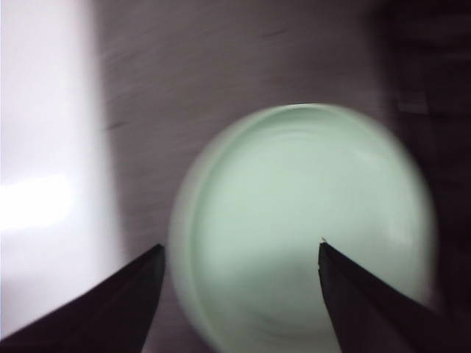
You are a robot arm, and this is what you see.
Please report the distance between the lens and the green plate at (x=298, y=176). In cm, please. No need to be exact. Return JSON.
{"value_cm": 27}
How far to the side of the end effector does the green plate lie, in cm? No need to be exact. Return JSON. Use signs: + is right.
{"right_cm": 5}
